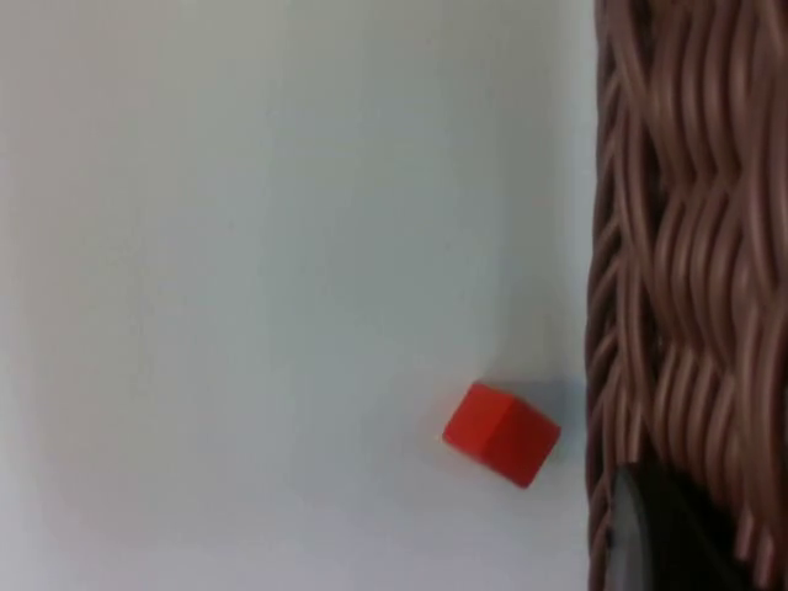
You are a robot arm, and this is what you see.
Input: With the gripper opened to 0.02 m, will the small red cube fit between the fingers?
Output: No.
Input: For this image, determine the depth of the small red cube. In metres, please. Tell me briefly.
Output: Approximately 0.303 m.
